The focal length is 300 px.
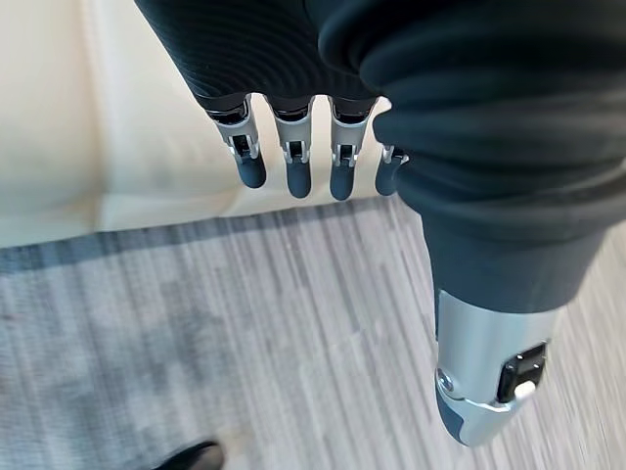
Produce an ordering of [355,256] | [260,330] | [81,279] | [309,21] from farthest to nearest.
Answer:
[355,256] > [260,330] > [81,279] > [309,21]

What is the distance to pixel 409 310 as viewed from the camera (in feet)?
3.305

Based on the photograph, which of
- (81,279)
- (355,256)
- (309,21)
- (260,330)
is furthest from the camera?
(355,256)

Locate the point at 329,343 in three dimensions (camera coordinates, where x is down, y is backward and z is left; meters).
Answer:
(0.227, -0.768, -0.024)

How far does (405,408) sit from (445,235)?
3.297ft

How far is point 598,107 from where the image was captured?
0.044 meters

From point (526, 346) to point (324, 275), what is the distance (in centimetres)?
73.0

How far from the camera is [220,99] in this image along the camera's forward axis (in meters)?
0.097

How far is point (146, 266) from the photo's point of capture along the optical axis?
1.777 feet

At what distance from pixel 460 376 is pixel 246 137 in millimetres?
127

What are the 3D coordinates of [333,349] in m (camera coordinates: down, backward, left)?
(0.243, -0.773, -0.034)

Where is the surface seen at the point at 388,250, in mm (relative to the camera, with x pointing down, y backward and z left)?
(-8, -989, -223)

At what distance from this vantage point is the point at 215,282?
609 millimetres

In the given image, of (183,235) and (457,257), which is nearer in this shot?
(457,257)

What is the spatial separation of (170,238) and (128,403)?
283 millimetres

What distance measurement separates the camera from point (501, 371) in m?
0.065

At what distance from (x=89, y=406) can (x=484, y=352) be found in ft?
1.972

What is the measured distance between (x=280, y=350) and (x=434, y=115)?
677mm

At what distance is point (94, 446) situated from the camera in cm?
46.7

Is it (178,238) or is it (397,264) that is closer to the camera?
(178,238)

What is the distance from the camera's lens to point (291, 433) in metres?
0.664

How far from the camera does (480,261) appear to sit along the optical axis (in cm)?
5.8

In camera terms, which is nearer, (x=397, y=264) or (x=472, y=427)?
(x=472, y=427)
